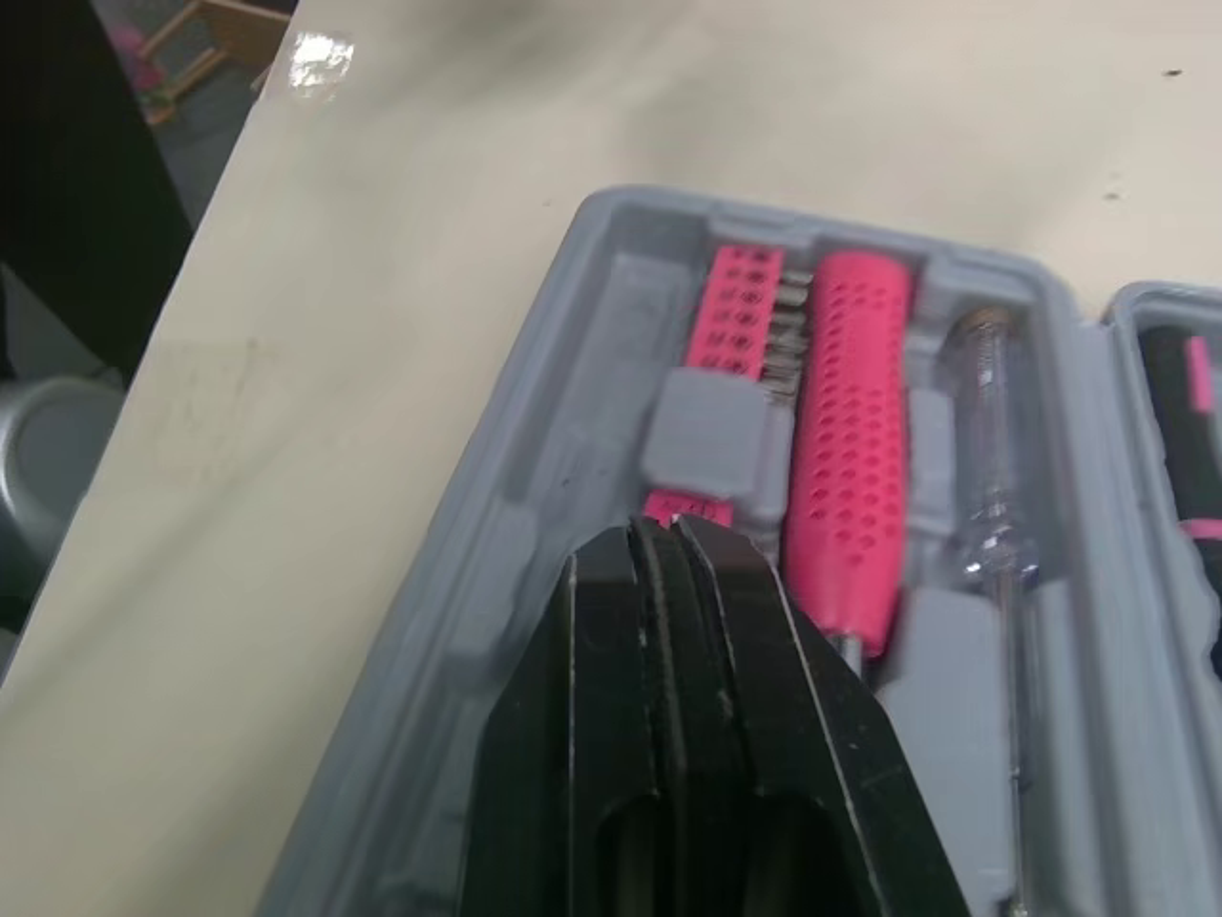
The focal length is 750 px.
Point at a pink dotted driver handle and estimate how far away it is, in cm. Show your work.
Position in the image: (850, 449)
Edges: (795, 447), (905, 457)
Size in the image = √((905 - 795)² + (457 - 447)²) = 110 px
Actual size ≈ 2.1 cm
Distance from the camera = focal length × actual size / size in the image = 750 × 2.1 / 110 = 14.3 cm
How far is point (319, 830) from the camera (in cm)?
10.3
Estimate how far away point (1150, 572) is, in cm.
12.9
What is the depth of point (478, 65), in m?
0.258
